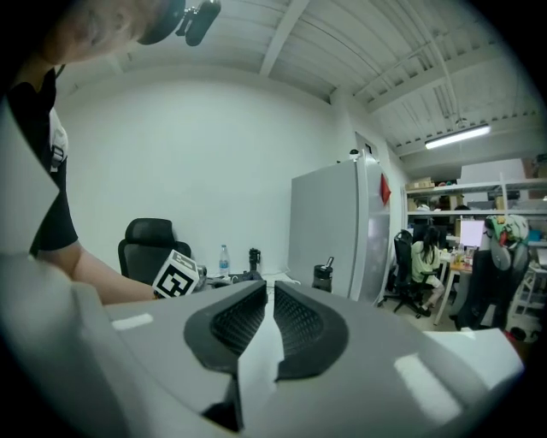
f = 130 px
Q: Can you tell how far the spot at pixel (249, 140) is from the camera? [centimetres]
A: 94.2 centimetres
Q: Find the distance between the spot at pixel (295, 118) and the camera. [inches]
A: 42.9 inches
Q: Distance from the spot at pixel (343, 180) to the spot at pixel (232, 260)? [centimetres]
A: 88.7 centimetres
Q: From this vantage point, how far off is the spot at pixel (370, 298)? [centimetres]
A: 57.7 centimetres
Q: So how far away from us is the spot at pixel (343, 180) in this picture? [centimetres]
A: 58.9 centimetres
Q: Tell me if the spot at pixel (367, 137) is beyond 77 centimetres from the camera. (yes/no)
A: yes
